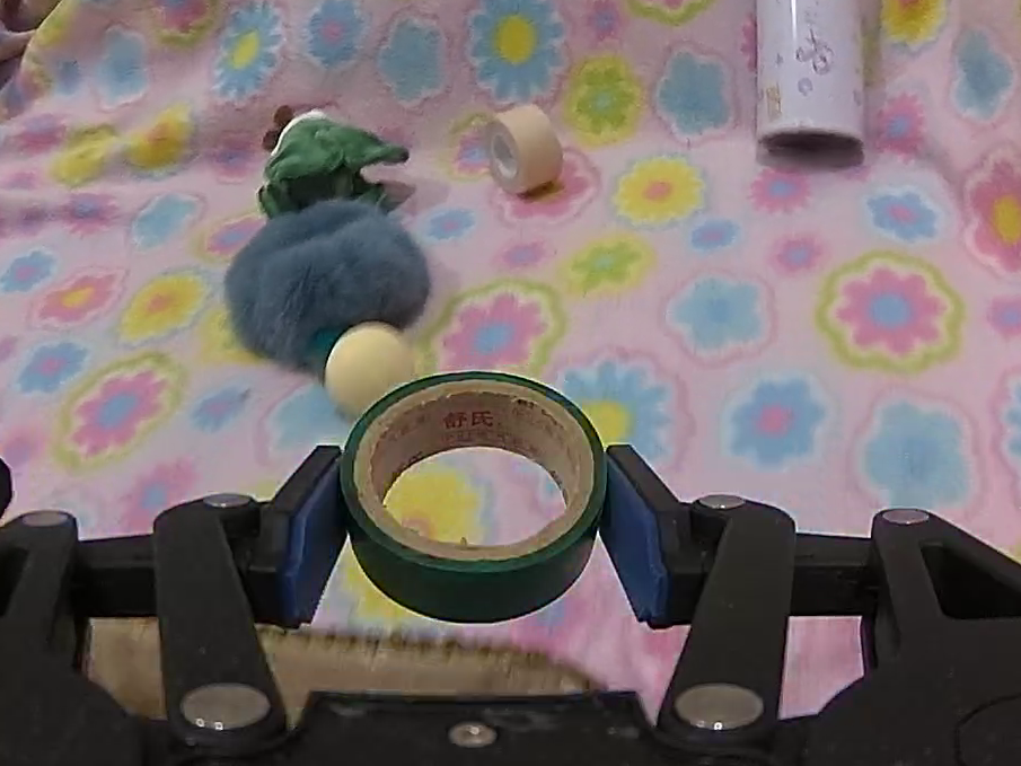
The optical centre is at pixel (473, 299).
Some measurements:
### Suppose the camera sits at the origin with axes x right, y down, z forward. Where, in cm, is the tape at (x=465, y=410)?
(-0.2, 2.6, 14.7)

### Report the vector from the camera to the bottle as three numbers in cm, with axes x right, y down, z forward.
(18.1, -12.6, 42.7)

